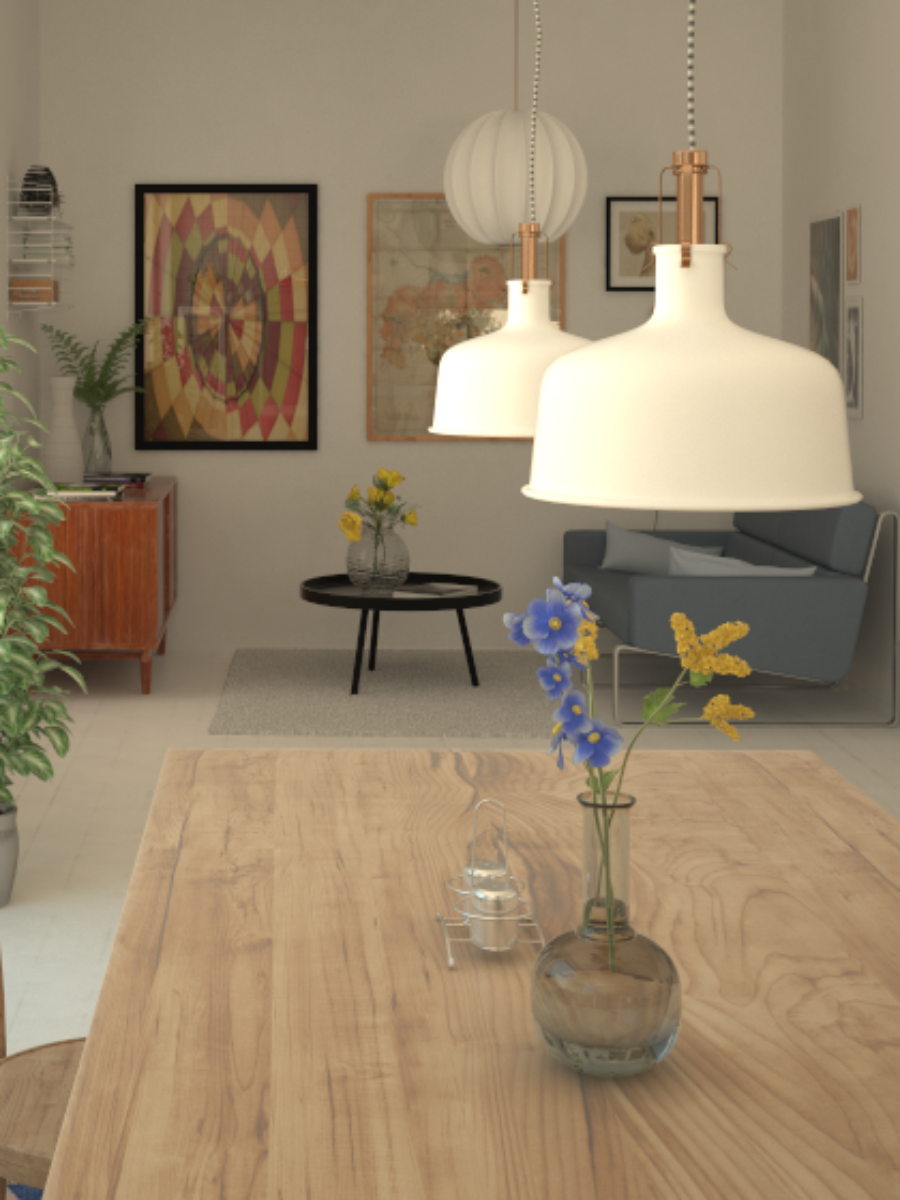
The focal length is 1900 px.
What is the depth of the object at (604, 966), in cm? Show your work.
Endpoints: (585, 585), (617, 1077)
Actual size ~ 38.9 cm
Size in pixels = sqrt((617 - 585)**2 + (1077 - 585)**2) = 493 px
Depth = focal length * actual size / size in pixels = 1900 * 38.9 / 493 = 149.9 cm
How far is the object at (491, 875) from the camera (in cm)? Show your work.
Endpoints: (474, 804), (510, 950)
Actual size ~ 14.2 cm
Size in pixels = sqrt((510 - 474)**2 + (950 - 804)**2) = 150 px
Depth = focal length * actual size / size in pixels = 1900 * 14.2 / 150 = 179.9 cm
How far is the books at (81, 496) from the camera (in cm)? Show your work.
Endpoints: (48, 496), (124, 496)
Actual size ~ 27.7 cm
Size in pixels = 124 - 48 = 76 px
Depth = focal length * actual size / size in pixels = 1900 * 27.7 / 76 = 692.5 cm
